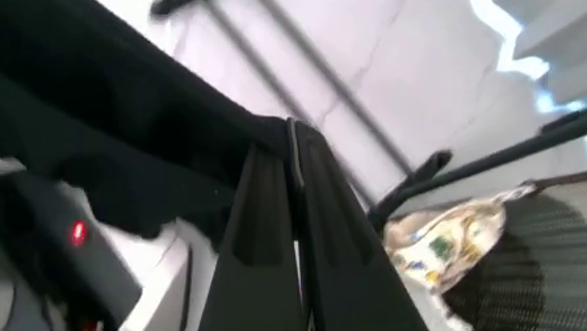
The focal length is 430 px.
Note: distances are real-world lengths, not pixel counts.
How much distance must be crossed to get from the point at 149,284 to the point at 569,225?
76.6cm

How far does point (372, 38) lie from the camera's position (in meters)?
1.195

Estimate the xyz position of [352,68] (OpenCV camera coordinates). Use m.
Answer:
(0.155, -0.259, 1.147)

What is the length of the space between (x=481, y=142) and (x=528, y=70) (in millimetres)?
306

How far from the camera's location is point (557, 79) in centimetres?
128.6

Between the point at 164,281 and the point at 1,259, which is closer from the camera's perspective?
the point at 1,259

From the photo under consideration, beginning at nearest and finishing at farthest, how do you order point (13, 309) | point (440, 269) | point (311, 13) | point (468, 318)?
point (13, 309), point (440, 269), point (468, 318), point (311, 13)

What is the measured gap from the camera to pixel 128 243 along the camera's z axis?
0.618 meters

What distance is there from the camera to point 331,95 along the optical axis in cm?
109.9

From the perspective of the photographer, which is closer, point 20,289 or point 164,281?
point 20,289

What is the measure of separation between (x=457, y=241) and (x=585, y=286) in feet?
1.751

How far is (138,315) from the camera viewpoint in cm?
59.7

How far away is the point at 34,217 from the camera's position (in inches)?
22.86

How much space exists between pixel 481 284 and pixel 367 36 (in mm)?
691

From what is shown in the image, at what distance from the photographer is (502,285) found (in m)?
1.009

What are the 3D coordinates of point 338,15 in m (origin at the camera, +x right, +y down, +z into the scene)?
(0.122, -0.419, 1.181)

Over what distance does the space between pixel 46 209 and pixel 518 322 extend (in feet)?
3.077

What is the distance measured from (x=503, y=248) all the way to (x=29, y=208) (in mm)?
944

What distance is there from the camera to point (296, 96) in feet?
3.506

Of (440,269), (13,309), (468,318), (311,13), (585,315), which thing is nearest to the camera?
(13,309)

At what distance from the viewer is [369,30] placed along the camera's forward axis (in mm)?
1200

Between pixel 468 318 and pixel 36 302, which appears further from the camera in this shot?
pixel 468 318

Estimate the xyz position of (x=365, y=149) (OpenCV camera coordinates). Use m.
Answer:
(0.177, -0.043, 1.089)
